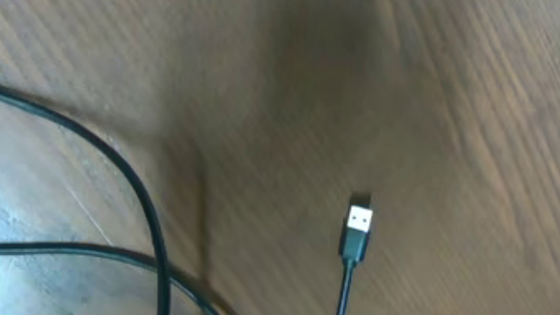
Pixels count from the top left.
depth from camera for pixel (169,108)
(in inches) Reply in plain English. 10.8 inches.
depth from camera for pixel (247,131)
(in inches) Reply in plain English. 11.3 inches.
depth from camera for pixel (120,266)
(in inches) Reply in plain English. 10.3 inches.
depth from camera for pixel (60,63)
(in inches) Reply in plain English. 10.1 inches.
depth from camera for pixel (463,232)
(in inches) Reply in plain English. 13.0 inches.
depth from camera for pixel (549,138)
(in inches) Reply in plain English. 14.1 inches.
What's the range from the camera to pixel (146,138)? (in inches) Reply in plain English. Roughly 10.6 inches.
